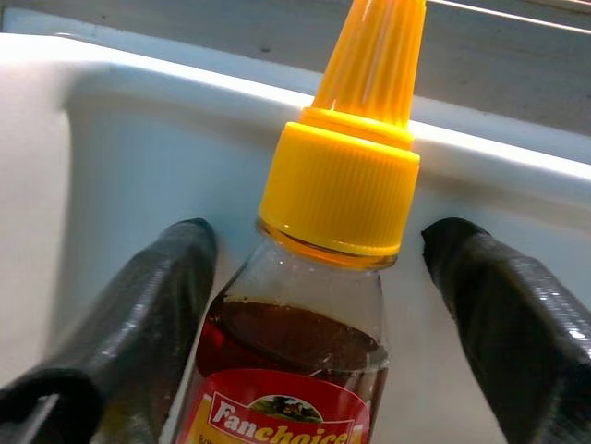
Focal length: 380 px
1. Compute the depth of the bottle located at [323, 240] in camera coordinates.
About 69 mm
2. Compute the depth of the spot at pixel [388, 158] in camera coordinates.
About 66 mm
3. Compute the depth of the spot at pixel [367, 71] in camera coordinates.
About 67 mm
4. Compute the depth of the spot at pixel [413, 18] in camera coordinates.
About 67 mm
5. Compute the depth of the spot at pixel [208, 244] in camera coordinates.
About 88 mm
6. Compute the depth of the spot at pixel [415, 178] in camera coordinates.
About 72 mm
